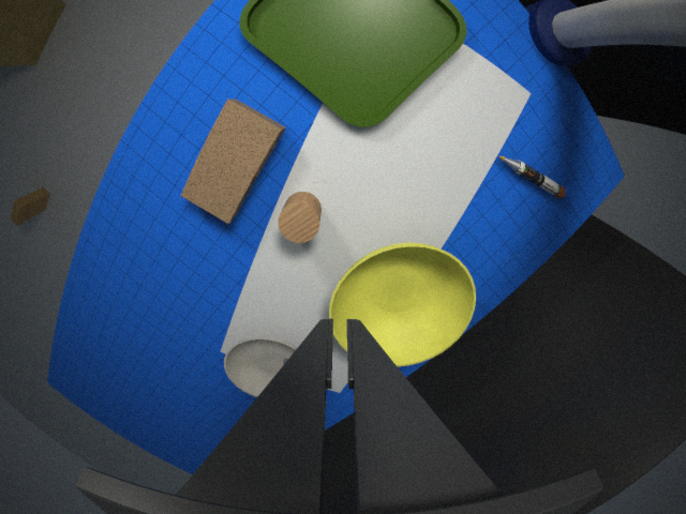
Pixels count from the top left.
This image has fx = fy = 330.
(1) depth of the cylinder at <300, 217>
Options: 141 mm | 329 mm | 215 mm
Solution: 329 mm
(2) depth of the bowl at <405, 300>
Options: 429 mm | 282 mm | 653 mm | 185 mm
Solution: 429 mm
(3) depth of the box at <232, 160>
Options: 531 mm | 314 mm | 897 mm | 1517 mm
Solution: 314 mm
(4) depth of the tray at <356, 48>
Options: 78 mm | 151 mm | 293 mm | 40 mm
Solution: 293 mm
(5) depth of the marker at <535, 177>
Options: 793 mm | 342 mm | 521 mm
Solution: 342 mm
(6) depth of the surface at <93, 78>
Options: 981 mm | 527 mm | 283 mm
Solution: 981 mm
